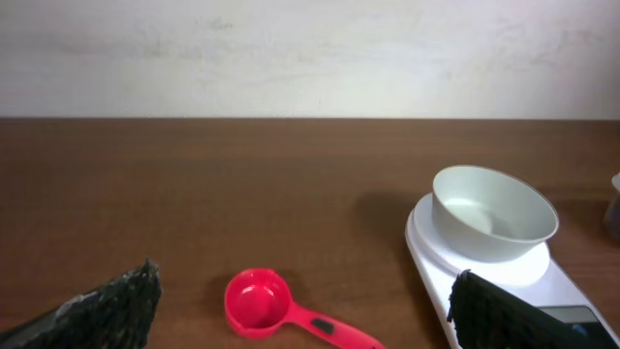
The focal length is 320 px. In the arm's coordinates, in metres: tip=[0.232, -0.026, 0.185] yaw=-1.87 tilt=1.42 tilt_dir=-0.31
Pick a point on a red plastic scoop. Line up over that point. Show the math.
Red plastic scoop: at (262, 306)
Going straight down, the gripper lands: below the image
Offset right in the image: about -0.033 m
Offset up in the image: about 0.111 m
Image right, in the arm's axes = (cos(yaw), sin(yaw)) = (cos(-1.87), sin(-1.87)) = (-0.295, -0.956)
Image up, in the arm's axes = (-sin(yaw), cos(yaw)) = (0.956, -0.295)
Move = offset right * image right + offset up * image up = -0.033 * (-0.295, -0.956) + 0.111 * (0.956, -0.295) = (0.116, -0.001) m
Target = tip + move = (0.232, -0.026) + (0.116, -0.001) = (0.348, -0.027) m
Length of the move = sqrt(0.116^2 + (-0.001)^2) = 0.116 m
Lined up before moving (within 0.02 m)? 0.116 >= 0.02, so no
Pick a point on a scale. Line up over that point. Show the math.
Scale: at (530, 276)
Going straight down, the gripper lands: below the image
Offset right in the image: about 0.231 m
Offset up in the image: about 0.140 m
Image right, in the arm's axes = (cos(yaw), sin(yaw)) = (cos(-1.87), sin(-1.87)) = (-0.295, -0.956)
Image up, in the arm's axes = (-sin(yaw), cos(yaw)) = (0.956, -0.295)
Move = offset right * image right + offset up * image up = 0.231 * (-0.295, -0.956) + 0.140 * (0.956, -0.295) = (0.066, -0.262) m
Target = tip + move = (0.232, -0.026) + (0.066, -0.262) = (0.298, -0.288) m
Length of the move = sqrt(0.066^2 + (-0.262)^2) = 0.270 m
Lined up before moving (within 0.02 m)? 0.270 >= 0.02, so no
